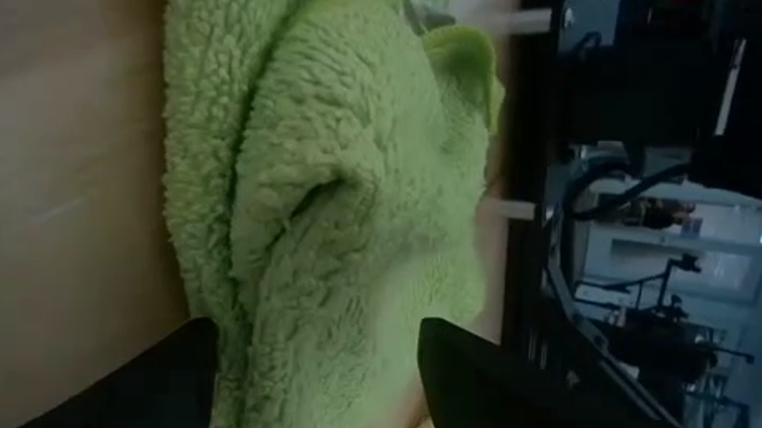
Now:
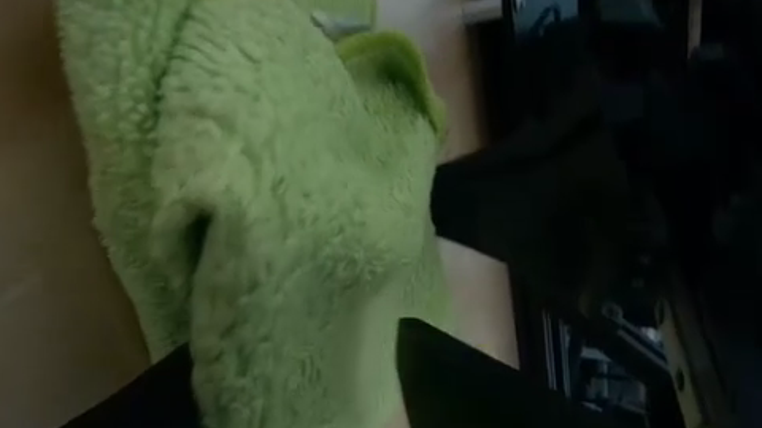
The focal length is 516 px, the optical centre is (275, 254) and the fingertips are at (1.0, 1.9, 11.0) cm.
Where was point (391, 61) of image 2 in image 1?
[467, 55]
